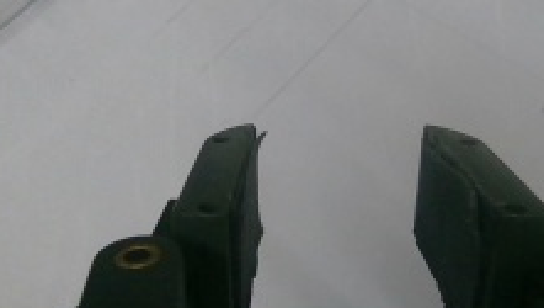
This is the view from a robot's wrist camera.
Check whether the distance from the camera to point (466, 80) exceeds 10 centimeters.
yes
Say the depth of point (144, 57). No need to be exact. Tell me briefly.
The camera sees point (144, 57) at a depth of 22 centimeters.
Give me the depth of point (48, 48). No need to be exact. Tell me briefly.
Looking through the camera, point (48, 48) is about 23 centimeters away.
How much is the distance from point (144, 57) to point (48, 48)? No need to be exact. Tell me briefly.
The vector from point (144, 57) to point (48, 48) has a length of 5 centimeters.
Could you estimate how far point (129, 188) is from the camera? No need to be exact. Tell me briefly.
From the viewpoint of this photo, point (129, 188) is 19 centimeters away.
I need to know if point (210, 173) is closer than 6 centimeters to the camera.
no
